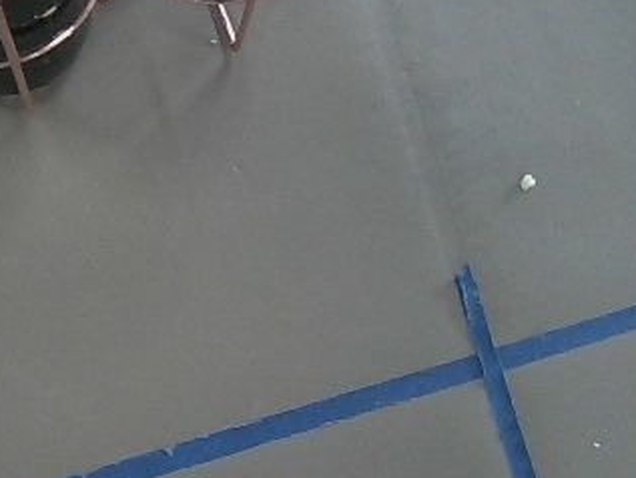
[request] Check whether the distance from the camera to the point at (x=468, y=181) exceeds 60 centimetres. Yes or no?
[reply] no
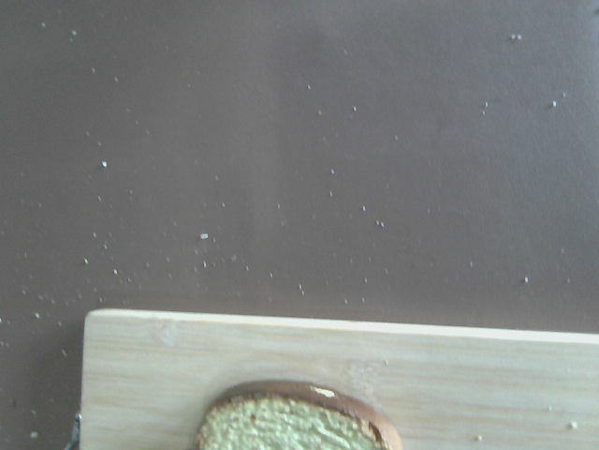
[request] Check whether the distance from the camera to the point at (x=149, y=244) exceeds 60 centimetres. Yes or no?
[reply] no
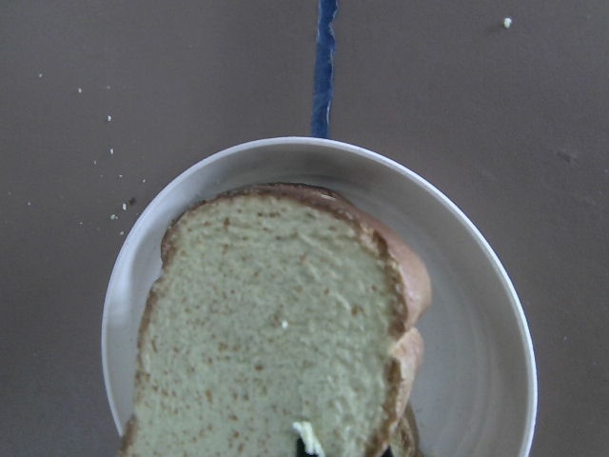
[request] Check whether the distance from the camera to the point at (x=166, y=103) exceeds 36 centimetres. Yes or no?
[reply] no
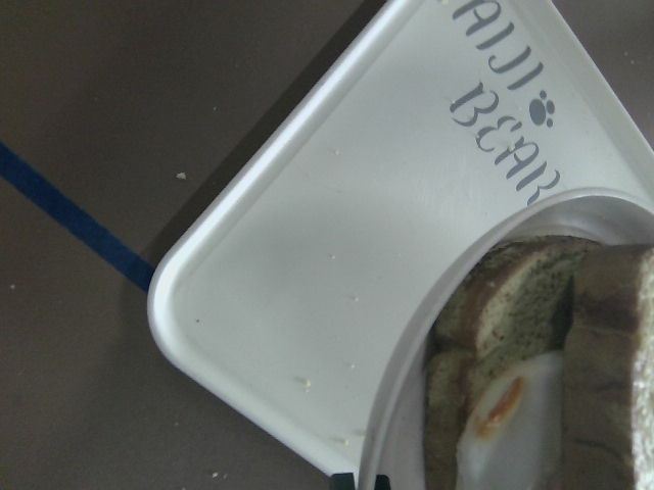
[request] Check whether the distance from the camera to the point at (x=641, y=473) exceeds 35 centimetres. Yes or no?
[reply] no
